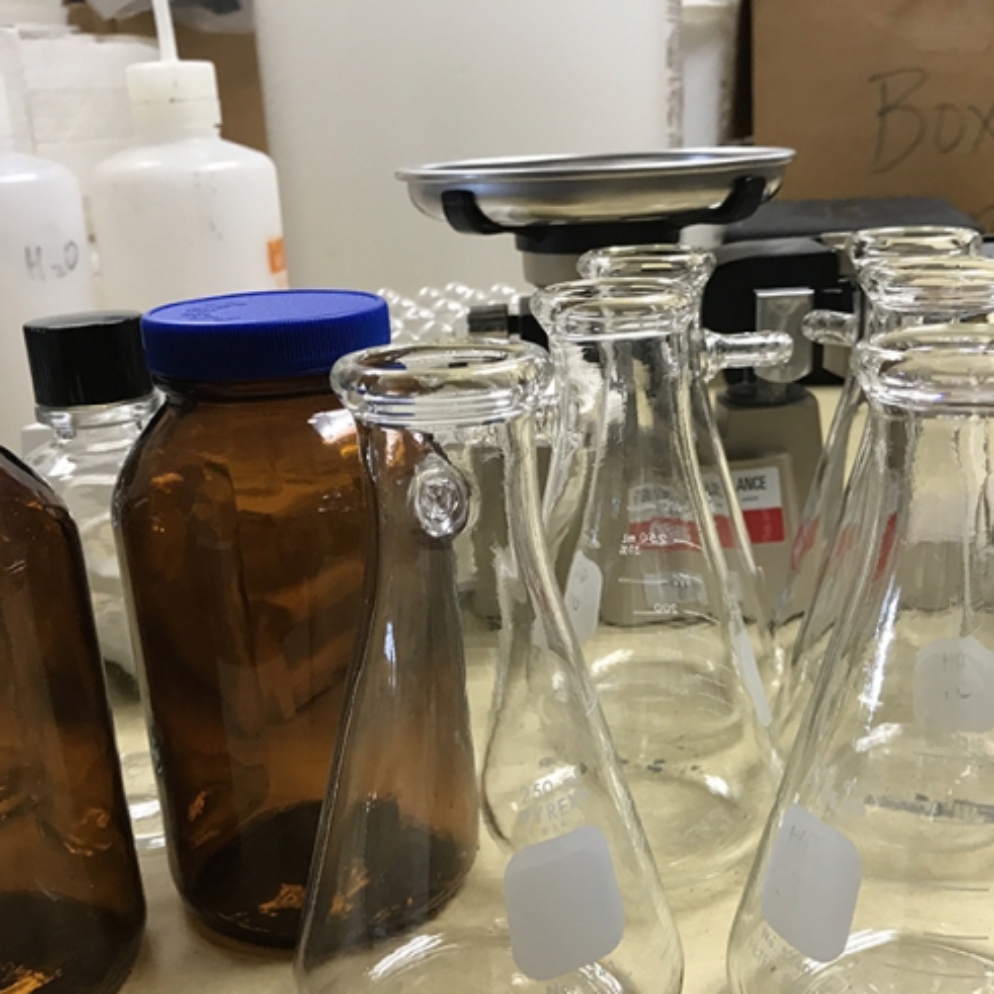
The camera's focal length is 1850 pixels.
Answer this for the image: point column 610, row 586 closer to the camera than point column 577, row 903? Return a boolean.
false
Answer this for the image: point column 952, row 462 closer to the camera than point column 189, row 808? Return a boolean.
true
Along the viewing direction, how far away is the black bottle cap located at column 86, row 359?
53.6 cm
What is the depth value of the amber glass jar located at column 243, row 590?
51.8 cm
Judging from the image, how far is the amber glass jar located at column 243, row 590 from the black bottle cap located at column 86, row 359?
8.5 cm
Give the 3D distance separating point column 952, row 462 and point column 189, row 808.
24.0 cm
